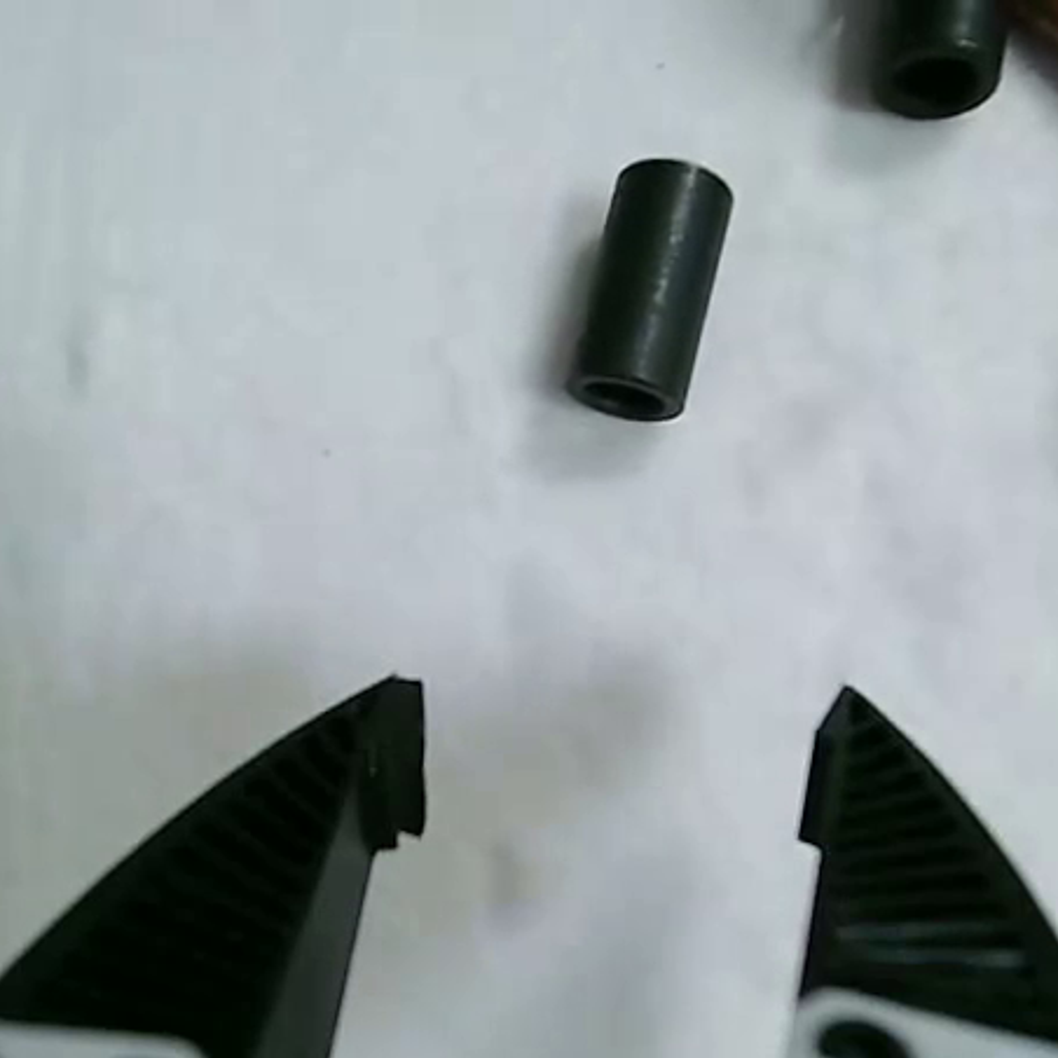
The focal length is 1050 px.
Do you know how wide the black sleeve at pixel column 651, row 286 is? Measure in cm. 1.8 centimeters
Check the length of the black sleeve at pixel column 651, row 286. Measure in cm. 3.9 centimeters
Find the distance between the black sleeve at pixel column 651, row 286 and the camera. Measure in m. 0.155 meters
